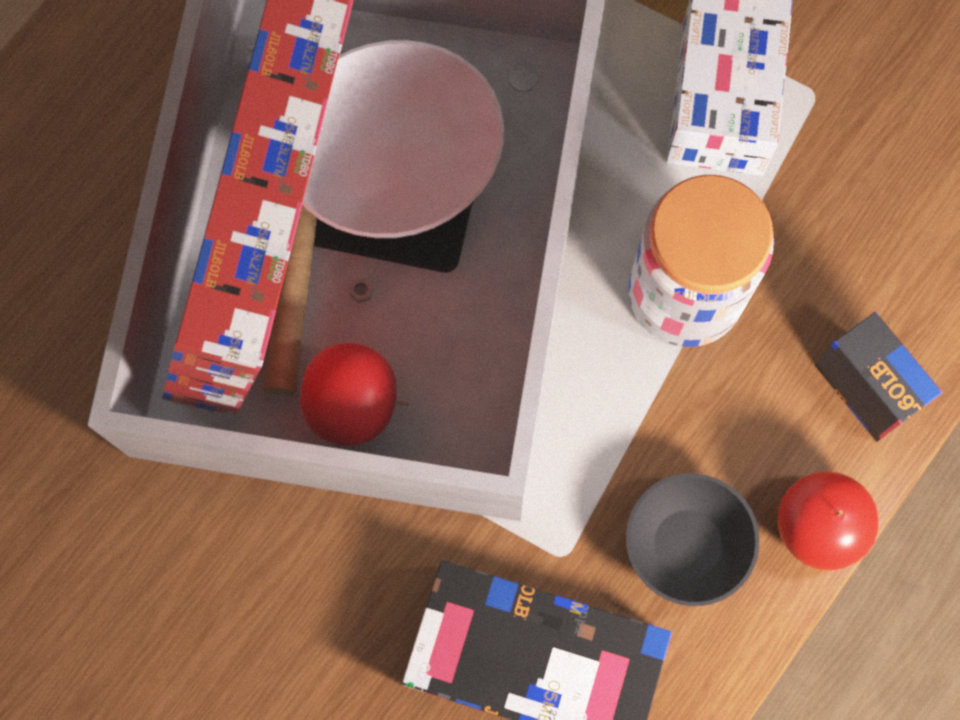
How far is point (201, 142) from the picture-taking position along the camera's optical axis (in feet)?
3.84

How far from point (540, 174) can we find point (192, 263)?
11.05 inches

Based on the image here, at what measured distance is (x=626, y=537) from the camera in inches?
43.39

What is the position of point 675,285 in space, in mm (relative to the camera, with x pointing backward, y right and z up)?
(-1042, 134, 51)

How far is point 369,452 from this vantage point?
3.770ft

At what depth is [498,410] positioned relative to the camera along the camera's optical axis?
1.16 m

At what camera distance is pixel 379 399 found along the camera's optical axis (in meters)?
1.09

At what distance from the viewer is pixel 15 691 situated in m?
1.11

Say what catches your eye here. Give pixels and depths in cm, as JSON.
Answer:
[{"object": "nut", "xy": [358, 284], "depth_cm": 117.5}, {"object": "box", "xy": [532, 652], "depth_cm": 107.6}]

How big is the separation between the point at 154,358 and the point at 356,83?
266 mm

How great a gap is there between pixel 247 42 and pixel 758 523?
555mm

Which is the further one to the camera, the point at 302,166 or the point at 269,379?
the point at 269,379

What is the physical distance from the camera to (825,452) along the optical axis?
1.15 m

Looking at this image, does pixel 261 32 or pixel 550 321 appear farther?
pixel 550 321

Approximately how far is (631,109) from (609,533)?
34.0 cm

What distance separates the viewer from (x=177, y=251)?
1152 mm

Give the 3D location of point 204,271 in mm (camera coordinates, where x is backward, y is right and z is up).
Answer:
(-917, -166, 53)
